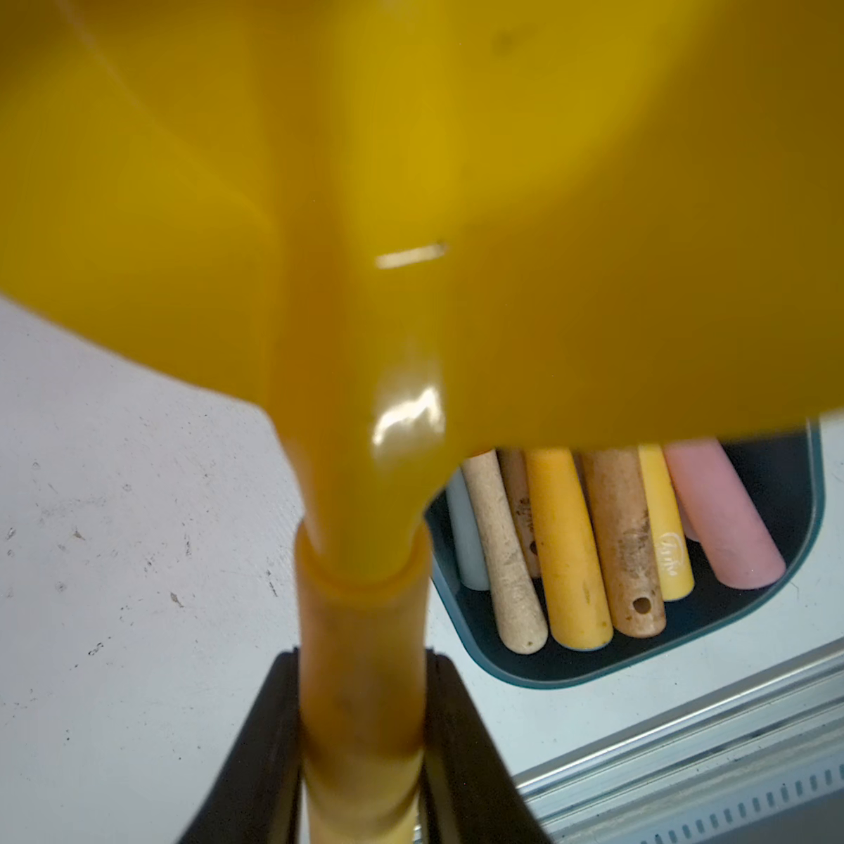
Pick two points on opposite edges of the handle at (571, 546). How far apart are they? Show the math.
Physical span ≈ 2.3 cm
Opposite edges: (538, 553), (594, 543)
Span in the image = sqrt((594 - 538)^2 + (553 - 543)^2) = 57 px
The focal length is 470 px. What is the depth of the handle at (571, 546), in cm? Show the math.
Depth = focal length * physical span / span in the image = 470 * 2.3 / 57 = 19.0 cm
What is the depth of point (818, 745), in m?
0.34
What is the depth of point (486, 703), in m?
0.31
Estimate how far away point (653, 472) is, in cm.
20.4
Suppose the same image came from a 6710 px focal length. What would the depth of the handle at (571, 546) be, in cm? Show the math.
Depth = focal length * physical span / span in the image = 6710 * 2.3 / 57 = 270.8 cm
